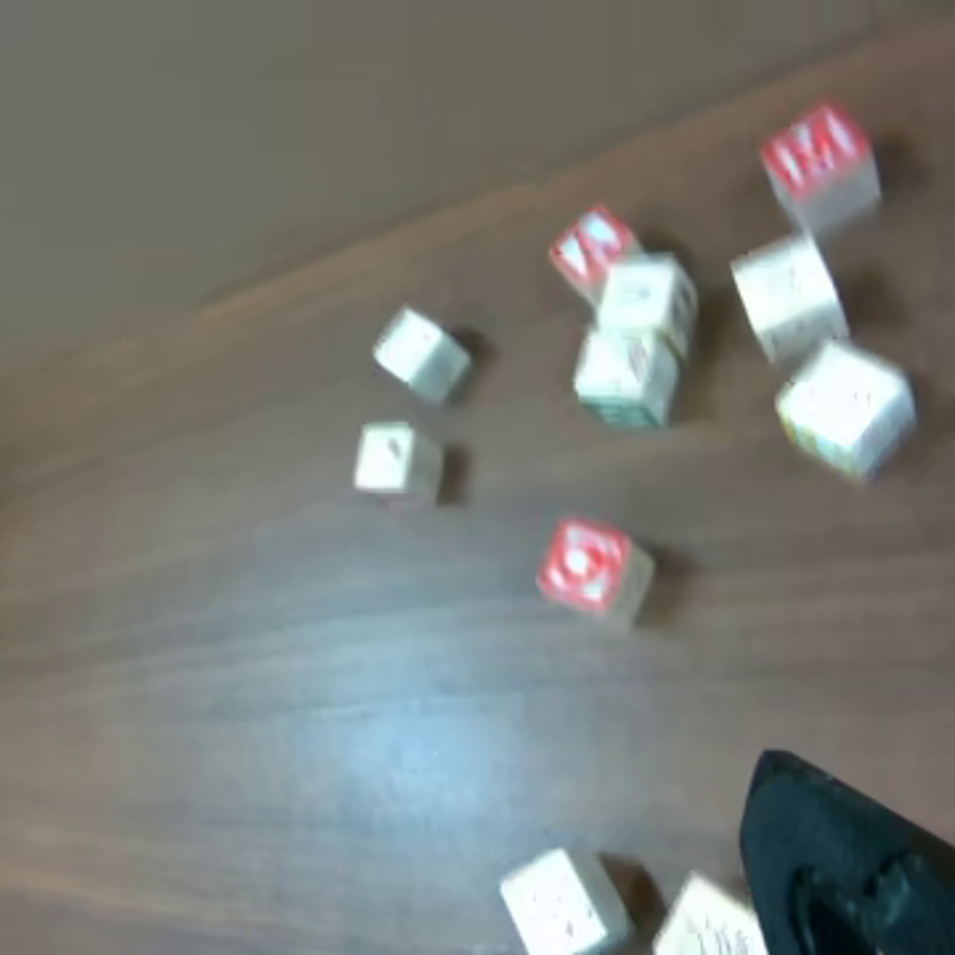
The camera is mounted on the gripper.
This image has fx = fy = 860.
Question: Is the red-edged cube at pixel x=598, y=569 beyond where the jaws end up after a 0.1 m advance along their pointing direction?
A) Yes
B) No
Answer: A

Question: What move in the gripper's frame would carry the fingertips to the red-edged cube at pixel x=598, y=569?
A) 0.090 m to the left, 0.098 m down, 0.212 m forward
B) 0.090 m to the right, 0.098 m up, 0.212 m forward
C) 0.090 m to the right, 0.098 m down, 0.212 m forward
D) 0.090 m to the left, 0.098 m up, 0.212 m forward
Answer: C

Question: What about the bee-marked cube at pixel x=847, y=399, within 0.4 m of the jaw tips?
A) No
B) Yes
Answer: B

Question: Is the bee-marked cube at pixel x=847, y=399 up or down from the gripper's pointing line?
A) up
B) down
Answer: B

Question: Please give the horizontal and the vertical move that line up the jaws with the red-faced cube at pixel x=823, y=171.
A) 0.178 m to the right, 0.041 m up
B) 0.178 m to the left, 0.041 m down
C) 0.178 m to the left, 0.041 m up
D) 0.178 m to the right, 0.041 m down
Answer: A

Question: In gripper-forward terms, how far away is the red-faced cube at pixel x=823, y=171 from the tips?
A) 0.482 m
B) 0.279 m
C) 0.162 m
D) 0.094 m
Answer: B

